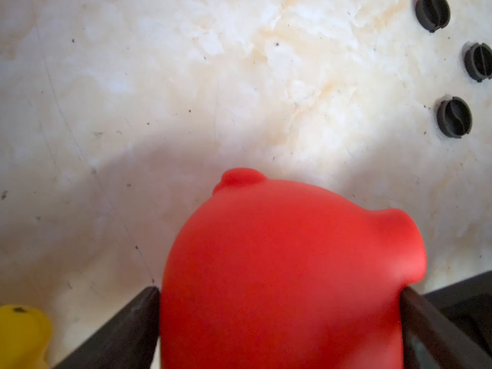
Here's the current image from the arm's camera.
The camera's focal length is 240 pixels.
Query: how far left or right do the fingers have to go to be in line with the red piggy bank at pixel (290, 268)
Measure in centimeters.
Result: 0.4 cm right
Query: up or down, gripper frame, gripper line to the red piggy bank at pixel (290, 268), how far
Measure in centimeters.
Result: 2.8 cm up
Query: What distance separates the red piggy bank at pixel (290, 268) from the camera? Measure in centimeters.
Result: roughly 7.4 cm
